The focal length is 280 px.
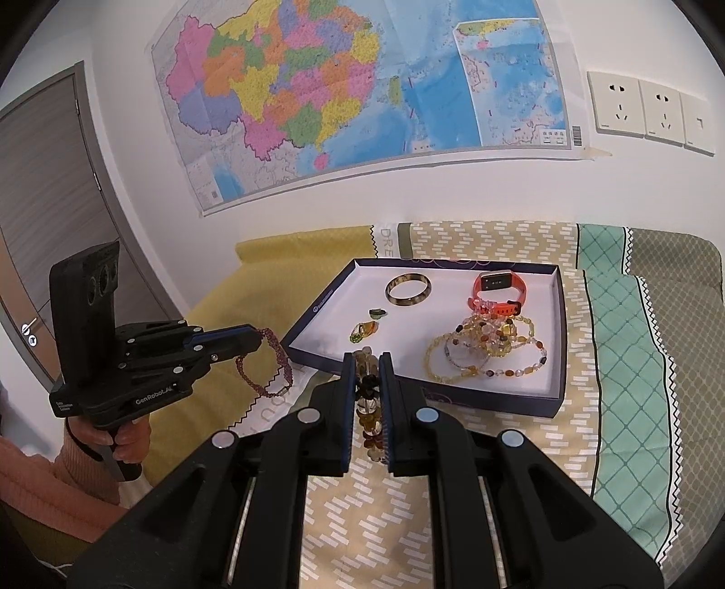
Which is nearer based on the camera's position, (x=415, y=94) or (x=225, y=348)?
(x=225, y=348)

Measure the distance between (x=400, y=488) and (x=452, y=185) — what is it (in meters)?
0.393

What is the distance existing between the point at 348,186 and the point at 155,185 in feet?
2.850

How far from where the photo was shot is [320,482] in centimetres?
19.4

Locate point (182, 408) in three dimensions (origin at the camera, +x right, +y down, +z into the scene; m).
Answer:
(-0.251, 0.161, 0.298)

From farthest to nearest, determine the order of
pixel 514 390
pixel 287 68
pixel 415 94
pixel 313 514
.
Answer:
pixel 287 68 → pixel 415 94 → pixel 514 390 → pixel 313 514

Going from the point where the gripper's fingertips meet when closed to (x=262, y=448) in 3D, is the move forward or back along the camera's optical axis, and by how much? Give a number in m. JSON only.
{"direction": "back", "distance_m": 0.067}

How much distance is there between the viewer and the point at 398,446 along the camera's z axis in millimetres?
69

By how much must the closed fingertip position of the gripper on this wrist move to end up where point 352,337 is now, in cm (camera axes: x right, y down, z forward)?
(-1.6, 1.9, 19.9)

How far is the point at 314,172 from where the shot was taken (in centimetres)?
48.3

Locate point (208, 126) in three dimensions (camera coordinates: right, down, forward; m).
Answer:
(-0.380, -0.400, 0.512)

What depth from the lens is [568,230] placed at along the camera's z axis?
0.315 metres

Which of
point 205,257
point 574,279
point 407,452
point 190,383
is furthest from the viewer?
point 205,257

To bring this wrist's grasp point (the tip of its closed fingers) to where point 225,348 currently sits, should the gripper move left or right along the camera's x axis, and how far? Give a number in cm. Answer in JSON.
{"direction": "left", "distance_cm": 10.1}

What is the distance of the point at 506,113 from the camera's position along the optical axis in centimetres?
28.4

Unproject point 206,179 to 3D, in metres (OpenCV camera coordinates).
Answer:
(-0.437, -0.309, 0.633)

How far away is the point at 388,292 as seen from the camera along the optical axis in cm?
36.7

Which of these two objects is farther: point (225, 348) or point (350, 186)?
point (350, 186)

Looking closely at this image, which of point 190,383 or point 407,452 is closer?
point 407,452

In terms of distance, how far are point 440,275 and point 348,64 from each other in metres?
0.352

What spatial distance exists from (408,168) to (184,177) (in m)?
0.695

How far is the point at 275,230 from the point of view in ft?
2.057

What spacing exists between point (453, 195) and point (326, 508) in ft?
1.400

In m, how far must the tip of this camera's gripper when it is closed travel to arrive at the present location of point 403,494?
0.128

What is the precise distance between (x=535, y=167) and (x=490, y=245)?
0.454ft

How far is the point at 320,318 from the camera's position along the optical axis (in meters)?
0.366

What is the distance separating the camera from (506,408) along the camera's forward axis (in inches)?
7.56
